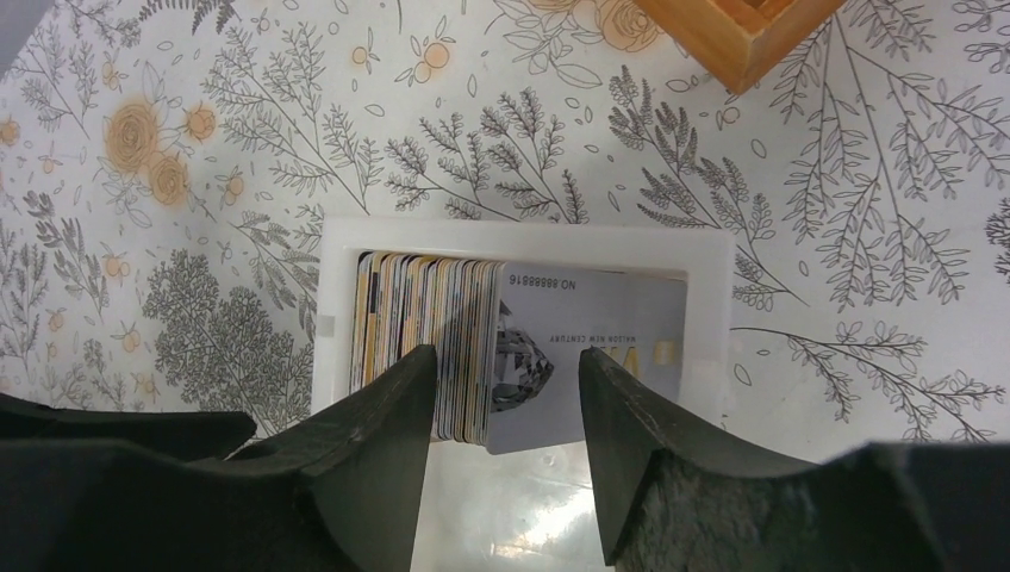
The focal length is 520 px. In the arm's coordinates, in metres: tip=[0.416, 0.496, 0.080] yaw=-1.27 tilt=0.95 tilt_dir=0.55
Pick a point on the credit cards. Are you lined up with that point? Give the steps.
Credit cards: pixel (417, 334)
Going straight down, the gripper lands at: (507, 355)
Offset right in the picture: about -0.026 m
Offset up in the picture: about 0.007 m
Picture right, in the arm's axes = (cos(yaw), sin(yaw)) = (cos(-1.27), sin(-1.27)) = (0.296, -0.955)
Picture up, in the arm's axes = (-sin(yaw), cos(yaw)) = (0.955, 0.296)
Move = offset right * picture right + offset up * picture up = -0.026 * (0.296, -0.955) + 0.007 * (0.955, 0.296) = (-0.001, 0.027) m
New position = tip + move = (0.416, 0.496) + (-0.001, 0.027) = (0.415, 0.523) m
Distance to move = sqrt((-0.001)^2 + 0.027^2) = 0.027 m
Lined up (within 0.02 m)? 0.027 >= 0.02, so no
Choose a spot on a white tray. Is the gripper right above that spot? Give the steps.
White tray: pixel (523, 232)
Going straight down, the gripper lands at: (507, 355)
Offset right in the picture: about 0.008 m
Offset up in the picture: about 0.034 m
Picture right, in the arm's axes = (cos(yaw), sin(yaw)) = (cos(-1.27), sin(-1.27)) = (0.296, -0.955)
Picture up, in the arm's axes = (-sin(yaw), cos(yaw)) = (0.955, 0.296)
Move = offset right * picture right + offset up * picture up = 0.008 * (0.296, -0.955) + 0.034 * (0.955, 0.296) = (0.035, 0.002) m
New position = tip + move = (0.416, 0.496) + (0.035, 0.002) = (0.451, 0.498) m
Distance to move = sqrt(0.035^2 + 0.002^2) = 0.035 m
Lined up (within 0.02 m)? 0.035 >= 0.02, so no
